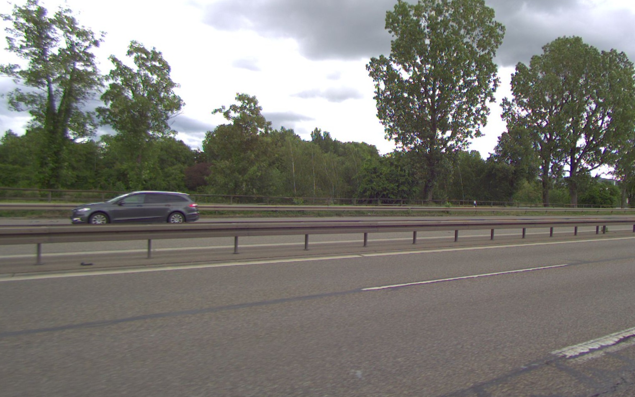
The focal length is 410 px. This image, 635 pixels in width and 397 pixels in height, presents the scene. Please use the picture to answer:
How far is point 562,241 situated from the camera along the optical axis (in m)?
14.1

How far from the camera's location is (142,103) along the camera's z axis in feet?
94.1

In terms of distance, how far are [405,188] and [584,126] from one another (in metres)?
32.3

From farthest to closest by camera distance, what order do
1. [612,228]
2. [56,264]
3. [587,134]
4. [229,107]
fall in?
[587,134], [229,107], [612,228], [56,264]

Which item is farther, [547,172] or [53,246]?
[547,172]

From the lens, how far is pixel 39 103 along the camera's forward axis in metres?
29.0

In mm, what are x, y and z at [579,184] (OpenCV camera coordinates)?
(39528, -1972, 59176)

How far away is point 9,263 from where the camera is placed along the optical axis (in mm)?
8106

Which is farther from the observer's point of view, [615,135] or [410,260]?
[615,135]

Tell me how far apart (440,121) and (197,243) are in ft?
128

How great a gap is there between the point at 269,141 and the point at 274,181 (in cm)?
395

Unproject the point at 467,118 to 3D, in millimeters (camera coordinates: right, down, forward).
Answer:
(14696, -7524, 39208)

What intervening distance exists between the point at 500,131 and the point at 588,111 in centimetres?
1373

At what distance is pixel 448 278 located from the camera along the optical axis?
23.9 feet

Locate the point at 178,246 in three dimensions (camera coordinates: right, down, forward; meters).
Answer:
(-3.45, 1.15, 10.59)

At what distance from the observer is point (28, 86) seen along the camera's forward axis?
1149 inches

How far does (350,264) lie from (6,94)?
28691 millimetres

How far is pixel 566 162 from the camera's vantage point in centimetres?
6111

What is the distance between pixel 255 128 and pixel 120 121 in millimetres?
9538

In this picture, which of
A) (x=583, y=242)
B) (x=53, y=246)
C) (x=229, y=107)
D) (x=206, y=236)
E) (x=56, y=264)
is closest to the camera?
(x=56, y=264)

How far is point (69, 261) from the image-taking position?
831 cm

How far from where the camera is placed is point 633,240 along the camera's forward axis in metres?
14.6

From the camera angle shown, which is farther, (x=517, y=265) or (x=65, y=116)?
(x=65, y=116)
